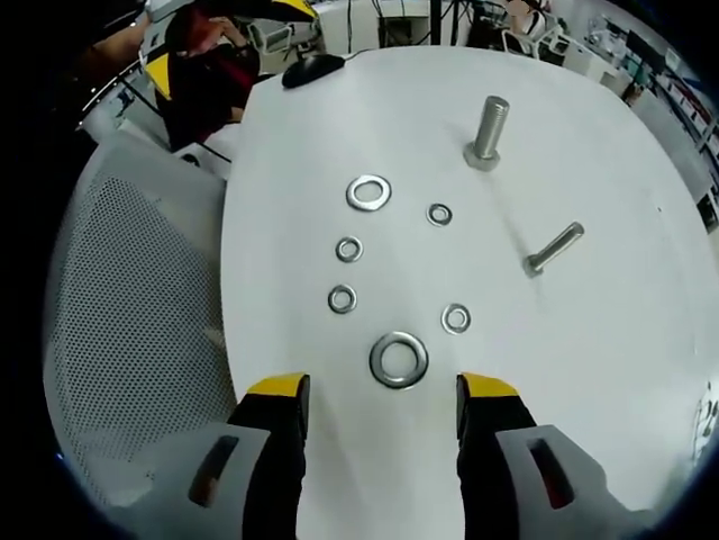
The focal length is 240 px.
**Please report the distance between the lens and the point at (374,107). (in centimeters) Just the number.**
22.5

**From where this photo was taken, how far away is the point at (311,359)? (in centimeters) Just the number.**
14.4

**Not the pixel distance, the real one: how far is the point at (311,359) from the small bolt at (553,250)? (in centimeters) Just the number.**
16.9

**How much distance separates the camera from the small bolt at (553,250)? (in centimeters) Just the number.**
11.6

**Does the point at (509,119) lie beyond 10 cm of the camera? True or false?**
true

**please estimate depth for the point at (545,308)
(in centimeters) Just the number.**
13.4

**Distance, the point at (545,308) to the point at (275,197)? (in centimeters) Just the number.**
23.4

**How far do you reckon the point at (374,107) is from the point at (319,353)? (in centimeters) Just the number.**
25.7

